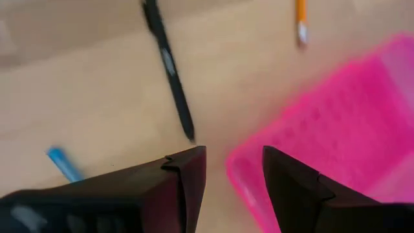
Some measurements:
forward gripper travel left to the blue pen at (62, 162)	5cm
fingertip distance (the black pen at (169, 72))	11cm
fingers-to-blue pen at (62, 162) vertical offset, tool frame	Down: 4cm
the blue pen at (62, 162) L/R of the jaws	Left
